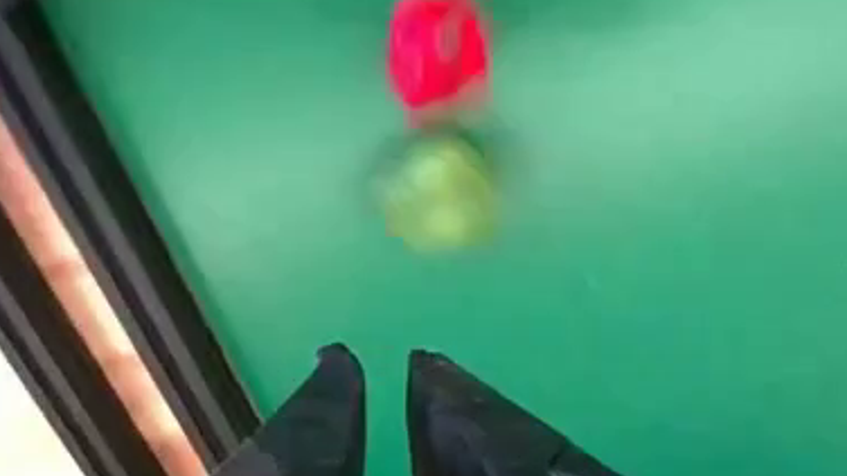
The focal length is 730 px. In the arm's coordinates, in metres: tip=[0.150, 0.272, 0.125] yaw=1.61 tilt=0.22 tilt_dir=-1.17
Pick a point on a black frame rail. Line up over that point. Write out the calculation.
Black frame rail: at (118, 249)
Spot straight below the gripper: (436, 164)
Error right in the picture ≈ -0.102 m
Error up in the picture ≈ -0.035 m
Picture right, in the arm's axes = (cos(yaw), sin(yaw)) = (cos(1.61), sin(1.61)) = (-0.039, 0.999)
Picture up, in the arm's axes = (-sin(yaw), cos(yaw)) = (-0.999, -0.039)
Move = error right × picture right + error up × picture up = -0.102 × (-0.039, 0.999) + (-0.035) × (-0.999, -0.039) = (0.039, -0.101) m
New position = tip + move = (0.150, 0.272) + (0.039, -0.101) = (0.189, 0.171) m
Distance to move = √(0.039² + (-0.101)²) = 0.108 m
Lined up before moving (within 0.02 m)? 0.108 ≥ 0.02, so no
